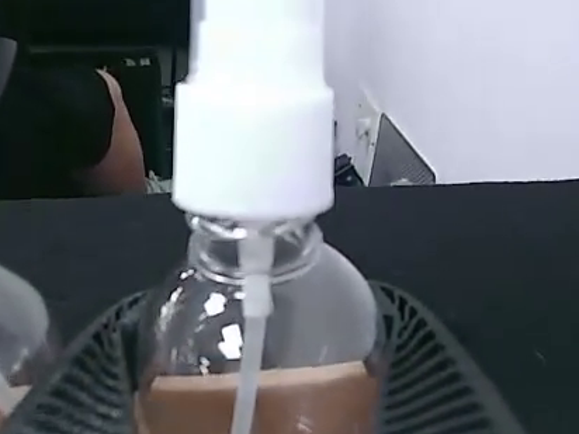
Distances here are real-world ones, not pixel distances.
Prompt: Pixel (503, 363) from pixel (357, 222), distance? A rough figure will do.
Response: The distance of pixel (503, 363) from pixel (357, 222) is about 9 cm.

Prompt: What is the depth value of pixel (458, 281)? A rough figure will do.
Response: From the lens, pixel (458, 281) is about 26 cm away.

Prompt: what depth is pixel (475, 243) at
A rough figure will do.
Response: Relative to the camera, pixel (475, 243) sits at a depth of 28 cm.

